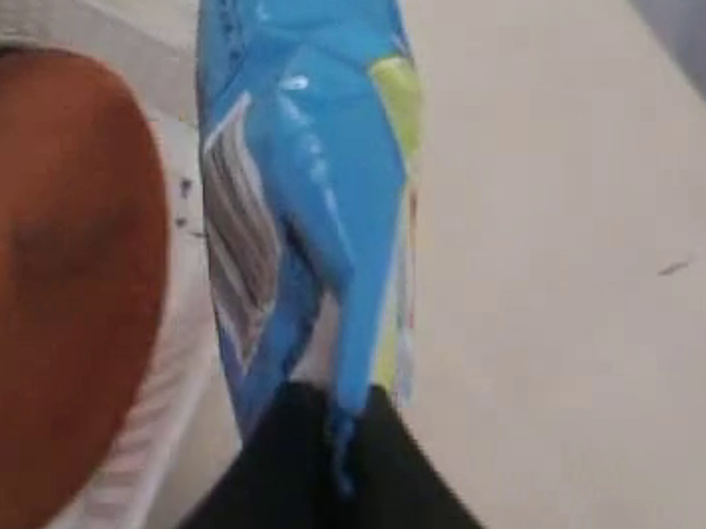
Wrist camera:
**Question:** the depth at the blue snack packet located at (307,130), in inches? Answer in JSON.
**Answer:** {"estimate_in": 4.2}

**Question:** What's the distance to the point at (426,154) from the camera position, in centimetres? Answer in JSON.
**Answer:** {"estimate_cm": 41.9}

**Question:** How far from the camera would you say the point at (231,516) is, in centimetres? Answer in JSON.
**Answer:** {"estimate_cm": 8.5}

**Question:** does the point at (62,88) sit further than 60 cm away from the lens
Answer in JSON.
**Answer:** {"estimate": false}

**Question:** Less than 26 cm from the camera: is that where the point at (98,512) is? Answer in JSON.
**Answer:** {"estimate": false}

